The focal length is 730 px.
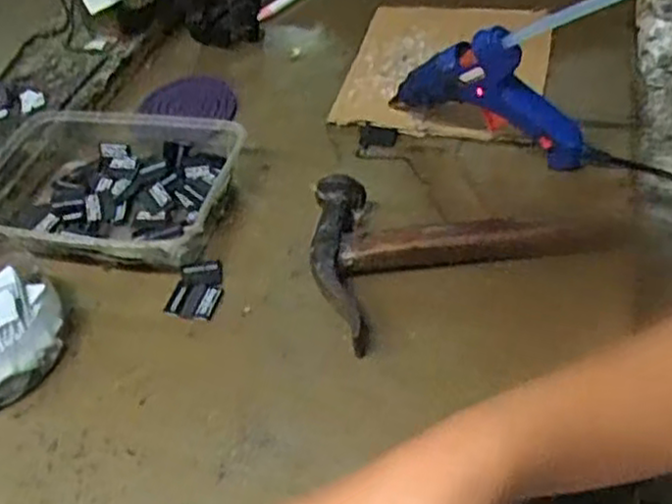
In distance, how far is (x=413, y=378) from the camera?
0.400 m

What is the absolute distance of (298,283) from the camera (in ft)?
1.484

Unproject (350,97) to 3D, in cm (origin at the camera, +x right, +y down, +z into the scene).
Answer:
(1.2, -12.1, 57.3)

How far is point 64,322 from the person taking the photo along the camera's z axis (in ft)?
1.460

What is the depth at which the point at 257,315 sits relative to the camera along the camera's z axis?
17.39 inches

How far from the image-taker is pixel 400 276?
1.434ft

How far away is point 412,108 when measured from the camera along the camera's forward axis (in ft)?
1.763

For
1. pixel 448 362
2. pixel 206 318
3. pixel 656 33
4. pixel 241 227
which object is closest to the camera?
pixel 448 362

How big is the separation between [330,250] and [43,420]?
185 mm

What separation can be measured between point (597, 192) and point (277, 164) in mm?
230

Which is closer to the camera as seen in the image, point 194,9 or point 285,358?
point 285,358

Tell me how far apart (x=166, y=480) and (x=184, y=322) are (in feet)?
0.336

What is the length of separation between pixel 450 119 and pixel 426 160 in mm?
37

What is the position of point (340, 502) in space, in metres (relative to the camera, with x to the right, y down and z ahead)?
(0.002, 0.089, 0.258)

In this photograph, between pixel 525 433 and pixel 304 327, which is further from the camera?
pixel 304 327

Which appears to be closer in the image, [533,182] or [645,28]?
[533,182]

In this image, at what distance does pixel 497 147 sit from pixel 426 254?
0.415ft

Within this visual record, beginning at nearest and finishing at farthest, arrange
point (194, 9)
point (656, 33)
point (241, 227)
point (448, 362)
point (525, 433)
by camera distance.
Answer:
point (525, 433)
point (448, 362)
point (241, 227)
point (656, 33)
point (194, 9)

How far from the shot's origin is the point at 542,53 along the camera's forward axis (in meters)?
0.542

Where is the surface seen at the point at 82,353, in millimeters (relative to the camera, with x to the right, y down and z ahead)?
(-151, 61, 444)

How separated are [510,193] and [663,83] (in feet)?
0.686

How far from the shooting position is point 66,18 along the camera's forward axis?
0.668 meters

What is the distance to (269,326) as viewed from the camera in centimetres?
43.6
